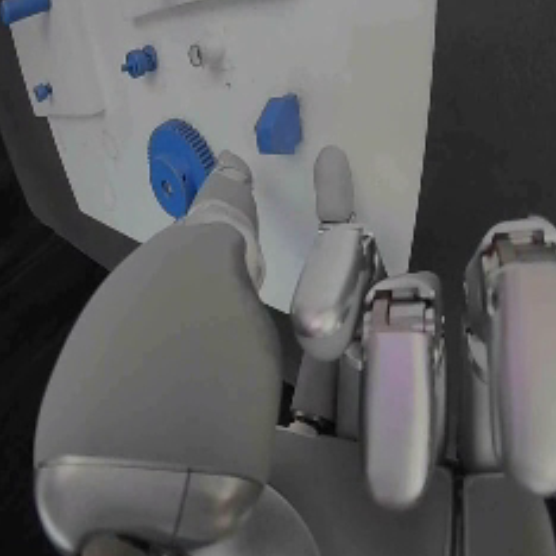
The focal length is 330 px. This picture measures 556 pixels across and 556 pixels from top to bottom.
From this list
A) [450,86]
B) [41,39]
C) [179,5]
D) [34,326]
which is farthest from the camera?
[34,326]

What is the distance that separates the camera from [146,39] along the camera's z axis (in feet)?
0.54

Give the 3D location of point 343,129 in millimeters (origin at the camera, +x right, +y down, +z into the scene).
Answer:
(29, -52, 135)

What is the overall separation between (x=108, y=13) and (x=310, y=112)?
0.15m

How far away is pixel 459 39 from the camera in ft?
0.30

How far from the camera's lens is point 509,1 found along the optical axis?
7.6 centimetres

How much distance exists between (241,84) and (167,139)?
0.06 m

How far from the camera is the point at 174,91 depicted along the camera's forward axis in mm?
176

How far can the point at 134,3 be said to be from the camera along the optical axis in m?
0.15

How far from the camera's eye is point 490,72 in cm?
9.3

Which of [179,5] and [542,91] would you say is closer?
[542,91]

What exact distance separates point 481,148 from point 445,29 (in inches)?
1.56

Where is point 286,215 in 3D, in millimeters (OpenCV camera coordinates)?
(5, -28, 181)

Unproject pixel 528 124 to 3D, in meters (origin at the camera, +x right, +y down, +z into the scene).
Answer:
(0.094, -0.044, 0.094)

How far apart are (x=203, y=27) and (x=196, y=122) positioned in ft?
0.16

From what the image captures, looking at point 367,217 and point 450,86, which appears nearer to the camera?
point 450,86

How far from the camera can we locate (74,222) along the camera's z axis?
1.308 feet

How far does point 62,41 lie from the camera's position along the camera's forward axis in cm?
19.2

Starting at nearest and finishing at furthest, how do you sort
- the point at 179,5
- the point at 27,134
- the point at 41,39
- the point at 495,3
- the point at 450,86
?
1. the point at 495,3
2. the point at 450,86
3. the point at 179,5
4. the point at 41,39
5. the point at 27,134

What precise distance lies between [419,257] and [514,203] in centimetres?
5.0

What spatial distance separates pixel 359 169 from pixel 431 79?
4.7 centimetres

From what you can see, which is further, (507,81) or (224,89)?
(224,89)

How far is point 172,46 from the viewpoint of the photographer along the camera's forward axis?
0.16 meters
